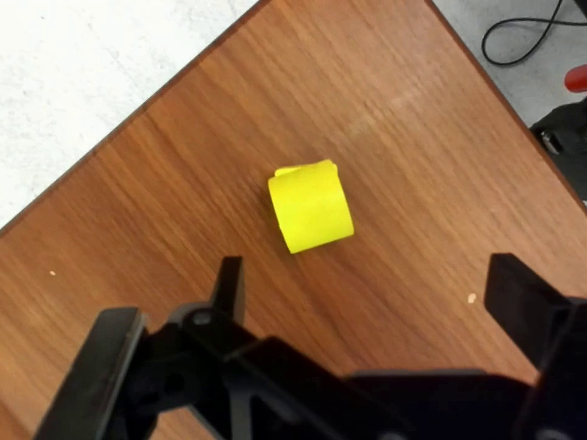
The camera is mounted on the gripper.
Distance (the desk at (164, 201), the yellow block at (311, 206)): 0.092 meters
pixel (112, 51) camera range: 0.934 meters
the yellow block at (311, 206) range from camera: 0.186 meters
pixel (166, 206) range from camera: 0.238 meters
